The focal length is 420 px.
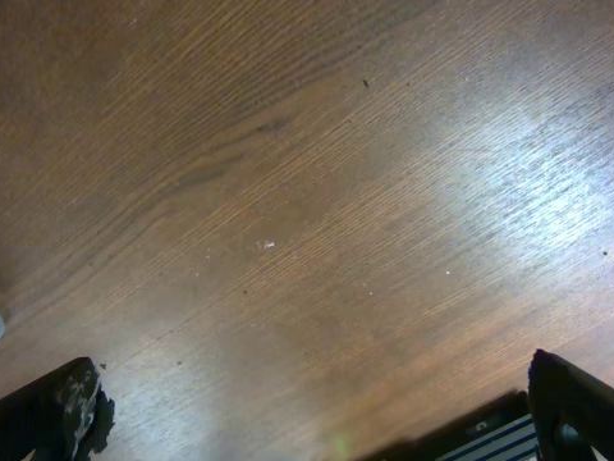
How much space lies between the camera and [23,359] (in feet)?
1.068

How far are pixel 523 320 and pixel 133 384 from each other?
326mm

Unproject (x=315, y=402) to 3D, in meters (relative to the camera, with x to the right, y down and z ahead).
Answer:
(0.007, 0.152, 0.366)

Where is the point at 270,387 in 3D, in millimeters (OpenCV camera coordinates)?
(-31, 134, 354)

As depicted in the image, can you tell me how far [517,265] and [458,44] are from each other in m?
0.167

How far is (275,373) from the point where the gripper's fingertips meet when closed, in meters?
0.268

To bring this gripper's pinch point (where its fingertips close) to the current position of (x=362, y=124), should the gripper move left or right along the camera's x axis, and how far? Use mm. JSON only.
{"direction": "right", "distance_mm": 37}

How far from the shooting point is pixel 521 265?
1.025ft

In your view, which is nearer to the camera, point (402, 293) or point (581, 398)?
point (581, 398)

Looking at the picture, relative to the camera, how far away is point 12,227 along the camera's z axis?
0.274 meters

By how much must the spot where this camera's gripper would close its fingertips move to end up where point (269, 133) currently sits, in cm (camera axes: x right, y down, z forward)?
(-2.1, -9.4, 16.2)

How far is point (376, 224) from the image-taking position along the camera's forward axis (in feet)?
0.950

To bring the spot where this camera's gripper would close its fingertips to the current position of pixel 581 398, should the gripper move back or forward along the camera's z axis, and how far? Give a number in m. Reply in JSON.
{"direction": "back", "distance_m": 0.022}

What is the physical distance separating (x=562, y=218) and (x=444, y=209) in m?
0.087

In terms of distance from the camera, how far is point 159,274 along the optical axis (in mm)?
297

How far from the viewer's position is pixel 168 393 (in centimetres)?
35.1

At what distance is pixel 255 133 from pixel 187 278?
0.118 meters

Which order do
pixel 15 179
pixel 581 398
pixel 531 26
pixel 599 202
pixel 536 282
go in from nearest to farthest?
pixel 581 398, pixel 531 26, pixel 15 179, pixel 599 202, pixel 536 282

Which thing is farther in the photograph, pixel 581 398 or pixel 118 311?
pixel 118 311

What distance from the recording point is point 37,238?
279 mm

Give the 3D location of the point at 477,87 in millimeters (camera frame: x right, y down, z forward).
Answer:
(103, -86, 252)

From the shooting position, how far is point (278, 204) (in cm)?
27.8

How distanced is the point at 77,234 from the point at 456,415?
0.355 metres

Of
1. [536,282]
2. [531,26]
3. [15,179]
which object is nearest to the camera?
[531,26]

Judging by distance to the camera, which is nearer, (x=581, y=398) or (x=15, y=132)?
(x=581, y=398)

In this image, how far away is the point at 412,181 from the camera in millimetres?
277

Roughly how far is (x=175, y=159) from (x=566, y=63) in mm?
244
